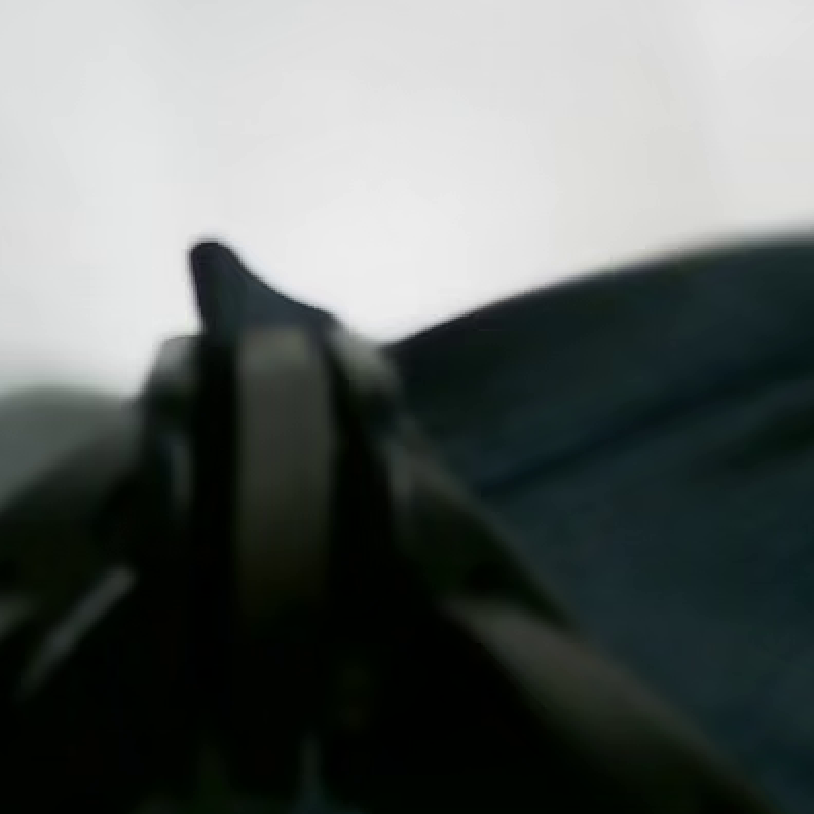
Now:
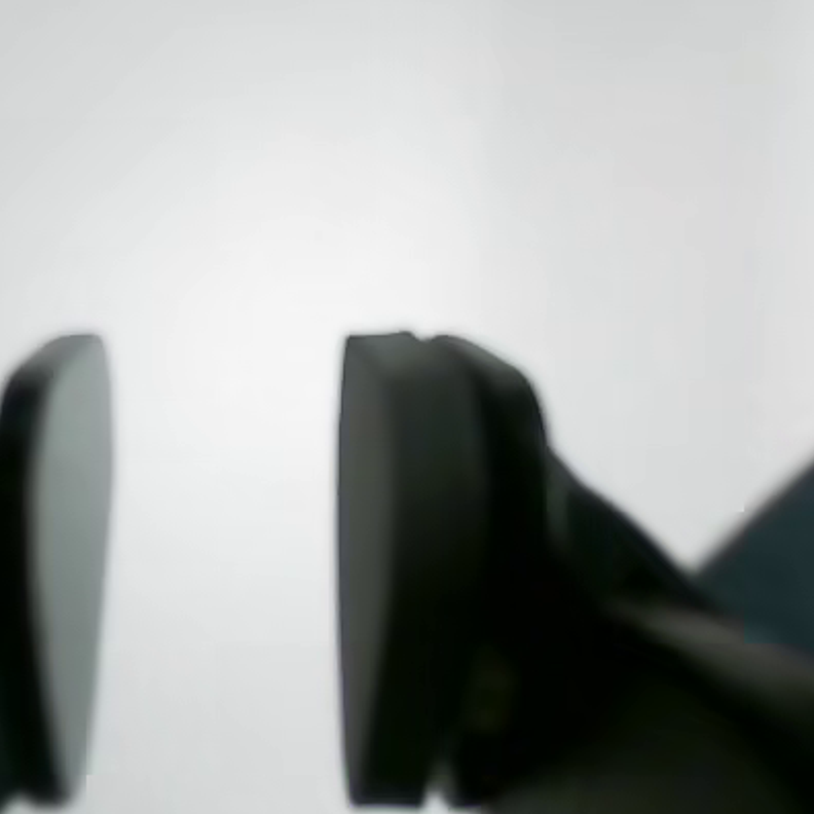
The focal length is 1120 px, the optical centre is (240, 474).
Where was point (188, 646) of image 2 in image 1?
out of view
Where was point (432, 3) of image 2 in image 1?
out of view
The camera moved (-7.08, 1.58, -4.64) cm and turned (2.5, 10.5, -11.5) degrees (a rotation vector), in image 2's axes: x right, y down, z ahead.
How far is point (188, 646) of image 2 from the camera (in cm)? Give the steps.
Same point in image 1: out of view, so can't triangulate
Depth by eye ≈ 16.2 cm
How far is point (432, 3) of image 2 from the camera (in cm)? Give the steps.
Same point in image 1: out of view, so can't triangulate
Depth by eye ≈ 19.3 cm
